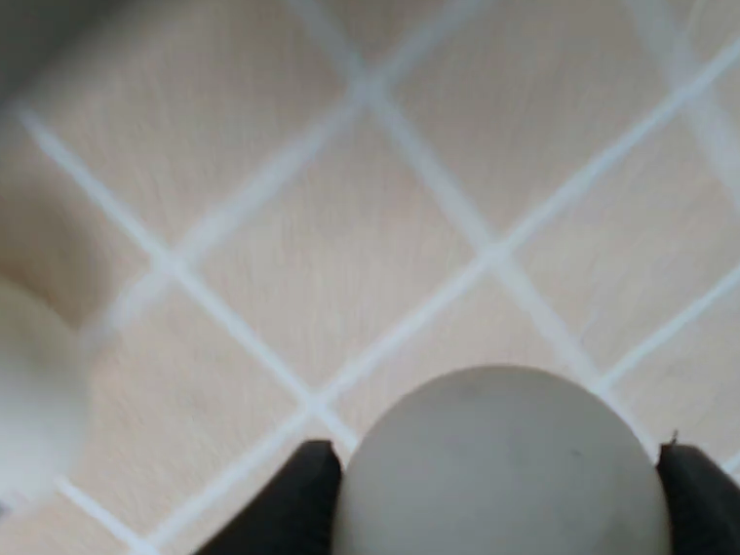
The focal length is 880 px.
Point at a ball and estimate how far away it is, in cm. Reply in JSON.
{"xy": [502, 526], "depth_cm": 8.8}
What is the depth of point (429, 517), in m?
0.090
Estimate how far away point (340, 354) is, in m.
0.186
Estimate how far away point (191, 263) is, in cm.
17.2
